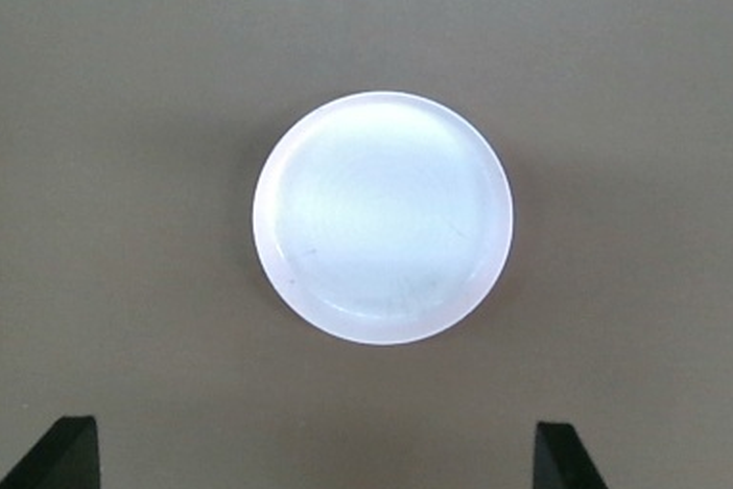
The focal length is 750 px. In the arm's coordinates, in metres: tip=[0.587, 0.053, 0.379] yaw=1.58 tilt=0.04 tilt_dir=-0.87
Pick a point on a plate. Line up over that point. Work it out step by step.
Plate: pixel (380, 213)
Spot straight below the gripper: (369, 177)
Gap right in the picture: about 0.008 m
Gap up in the picture: about -0.027 m
Picture right, in the arm's axes = (cos(yaw), sin(yaw)) = (cos(1.58), sin(1.58)) = (-0.009, 1.000)
Picture up, in the arm's axes = (-sin(yaw), cos(yaw)) = (-1.000, -0.009)
Move = gap right * picture right + gap up * picture up = 0.008 * (-0.009, 1.000) + (-0.027) * (-1.000, -0.009) = (0.027, 0.008) m
Target = tip + move = (0.587, 0.053) + (0.027, 0.008) = (0.614, 0.061) m
Length of the move = sqrt(0.027^2 + 0.008^2) = 0.028 m
Lined up before moving (within 0.02 m)? 0.028 >= 0.02, so no
